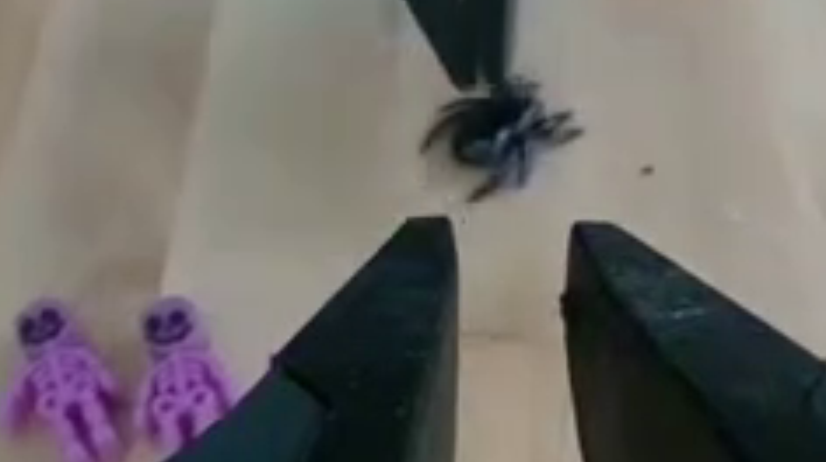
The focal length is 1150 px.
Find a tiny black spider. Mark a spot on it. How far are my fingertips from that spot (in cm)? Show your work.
Where the fingertips would meet: at (531, 288), depth ≈ 10.9 cm
Tiny black spider: at (505, 127), depth ≈ 24.5 cm
Ahead = object depth - fingertip depth = 24.5 - 10.9 = 13.6 cm
Right of the fingertips ≈ 0.8 cm
Down from the fingertips ≈ -1.1 cm
Straight-line distance = √(ahead² + right² + down²) = √(13.6² + 0.8² + (-1.1)²) = 13.7 cm
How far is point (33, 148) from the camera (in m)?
0.259
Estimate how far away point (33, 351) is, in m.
0.213
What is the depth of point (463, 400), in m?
0.209
